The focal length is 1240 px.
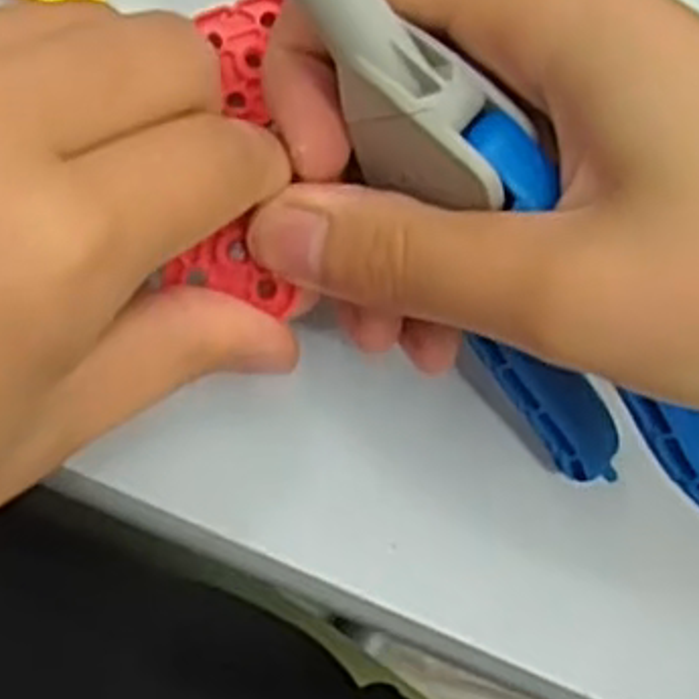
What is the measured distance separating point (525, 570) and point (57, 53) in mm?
158

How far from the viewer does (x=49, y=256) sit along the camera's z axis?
148 millimetres

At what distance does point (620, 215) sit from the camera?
0.190 metres

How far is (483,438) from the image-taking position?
0.268 metres

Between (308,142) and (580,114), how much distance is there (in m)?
0.049

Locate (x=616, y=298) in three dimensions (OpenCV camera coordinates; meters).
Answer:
(0.039, -0.008, 0.185)

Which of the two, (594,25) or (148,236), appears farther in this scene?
(594,25)

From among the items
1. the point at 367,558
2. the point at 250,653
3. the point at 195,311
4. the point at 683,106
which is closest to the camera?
the point at 683,106

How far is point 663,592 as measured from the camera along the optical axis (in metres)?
0.284

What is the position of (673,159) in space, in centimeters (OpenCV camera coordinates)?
(4.8, -2.8, 18.4)

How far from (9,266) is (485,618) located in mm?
156

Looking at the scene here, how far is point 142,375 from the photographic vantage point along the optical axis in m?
0.206

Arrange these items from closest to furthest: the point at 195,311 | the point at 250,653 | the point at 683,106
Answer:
the point at 683,106, the point at 195,311, the point at 250,653

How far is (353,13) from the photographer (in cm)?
20.2

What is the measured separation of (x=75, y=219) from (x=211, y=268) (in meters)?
0.075

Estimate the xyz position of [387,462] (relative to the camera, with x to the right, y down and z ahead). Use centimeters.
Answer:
(0.8, 2.4, 26.2)

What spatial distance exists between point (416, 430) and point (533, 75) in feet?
0.296

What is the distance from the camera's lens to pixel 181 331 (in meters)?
0.210

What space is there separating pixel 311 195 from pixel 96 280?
0.231 feet

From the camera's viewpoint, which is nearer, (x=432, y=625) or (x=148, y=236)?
(x=148, y=236)

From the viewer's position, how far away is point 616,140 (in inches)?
7.51

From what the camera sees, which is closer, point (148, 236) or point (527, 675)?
point (148, 236)

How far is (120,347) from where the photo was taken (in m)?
0.201
